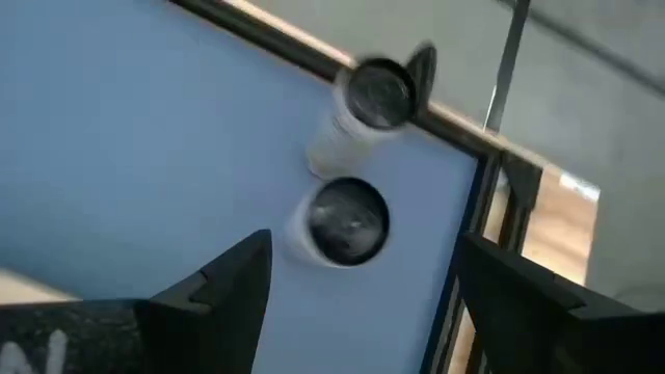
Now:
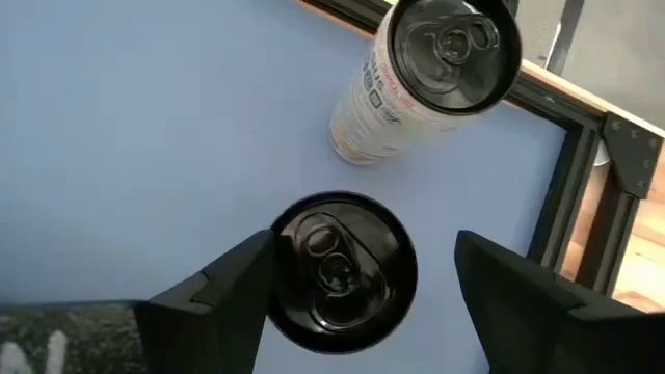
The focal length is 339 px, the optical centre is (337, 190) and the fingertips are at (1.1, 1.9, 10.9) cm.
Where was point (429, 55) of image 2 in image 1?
[367, 97]
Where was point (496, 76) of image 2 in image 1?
[406, 110]
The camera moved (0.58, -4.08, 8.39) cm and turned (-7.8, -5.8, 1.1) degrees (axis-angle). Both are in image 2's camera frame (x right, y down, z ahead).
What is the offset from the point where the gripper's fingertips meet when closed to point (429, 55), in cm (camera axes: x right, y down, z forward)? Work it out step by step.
In image 1: (367, 97)
Lens distortion: small
Without the rotation = (367, 97) rotated by (7.8, 5.8, -1.1) degrees = (402, 42)
Parallax in x = 402 - 429 = -27 px
Pixels from centre = 402 - 337 = 65 px
Depth = (focal length × move right - pixels from centre × move ahead) / parallax = (339 × 0.58 - 65 × 8.39) / (-27) = (196.62 - 545.35) / (-27) = -348.73 / (-27) = 12.9 cm
Right of the camera = (x - centre x) × depth / focal length = (429 - 337) × 12.9 / 339 = 3.5 cm
Down from the camera = (y - centre y) × depth / focal length = (55 - 190) × 12.9 / 339 = -5.1 cm
Offset = (right, down, depth) - fingertips = (3.5, -5.1, 12.9) - (1.1, 1.9, 10.9) = (2.4, -7.0, 2.0) cm
Would the fingertips close on that exact spot? no
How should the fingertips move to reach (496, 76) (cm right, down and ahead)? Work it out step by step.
In image 1: (406, 110)
Lens distortion: small
Without the rotation = (406, 110) rotated by (7.8, 5.8, -1.1) degrees = (444, 55)
Parallax in x = 444 - 496 = -52 px
Pixels from centre = 444 - 337 = 107 px
Depth = (focal length × move right - pixels from centre × move ahead) / parallax = (339 × 0.58 - 107 × 8.39) / (-52) = (196.62 - 897.73) / (-52) = -701.11 / (-52) = 13.5 cm
Right of the camera = (x - centre x) × depth / focal length = (496 - 337) × 13.5 / 339 = 6.3 cm
Down from the camera = (y - centre y) × depth / focal length = (76 - 190) × 13.5 / 339 = -4.5 cm
Offset = (right, down, depth) - fingertips = (6.3, -4.5, 13.5) - (1.1, 1.9, 10.9) = (5.2, -6.4, 2.6) cm
Would the fingertips close on that exact spot? no
